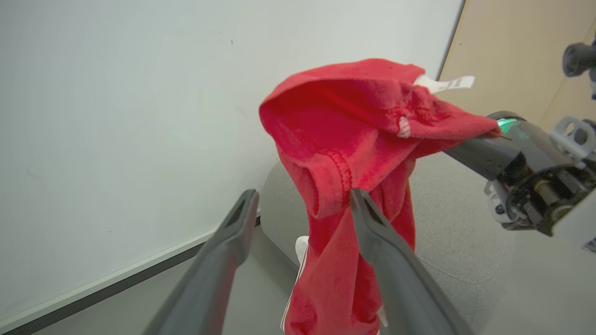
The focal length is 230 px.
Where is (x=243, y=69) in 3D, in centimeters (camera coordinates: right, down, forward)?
(-13.7, -27.5, 57.2)

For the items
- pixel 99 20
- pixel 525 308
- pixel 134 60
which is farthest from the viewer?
pixel 525 308

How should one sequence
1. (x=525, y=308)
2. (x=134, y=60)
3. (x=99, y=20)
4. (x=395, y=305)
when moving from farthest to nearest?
(x=525, y=308) → (x=134, y=60) → (x=99, y=20) → (x=395, y=305)

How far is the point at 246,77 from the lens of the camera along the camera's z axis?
23.16 inches

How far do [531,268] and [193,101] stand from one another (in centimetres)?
115.5

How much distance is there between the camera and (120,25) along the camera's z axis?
0.384 metres

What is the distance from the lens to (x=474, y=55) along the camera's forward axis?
101.7cm

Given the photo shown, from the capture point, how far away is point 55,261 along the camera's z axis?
460 mm

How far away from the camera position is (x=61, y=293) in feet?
1.615

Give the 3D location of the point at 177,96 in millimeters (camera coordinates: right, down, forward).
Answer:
(-265, -180, 498)

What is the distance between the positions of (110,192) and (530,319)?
115.7 cm

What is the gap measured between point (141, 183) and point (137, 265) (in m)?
0.241

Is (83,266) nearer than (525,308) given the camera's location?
Yes

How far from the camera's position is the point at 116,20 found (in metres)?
0.378

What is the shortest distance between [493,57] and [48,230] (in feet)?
5.181

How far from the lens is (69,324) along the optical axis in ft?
1.681

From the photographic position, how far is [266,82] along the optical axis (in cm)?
63.4

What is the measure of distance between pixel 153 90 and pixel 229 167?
275 millimetres

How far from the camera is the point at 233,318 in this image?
56.6 centimetres

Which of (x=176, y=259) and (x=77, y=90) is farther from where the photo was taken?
(x=176, y=259)

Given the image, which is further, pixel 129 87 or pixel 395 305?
pixel 129 87

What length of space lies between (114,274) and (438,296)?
2.434ft

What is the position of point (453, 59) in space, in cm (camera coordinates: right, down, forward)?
(78.1, -59.2, 110.8)
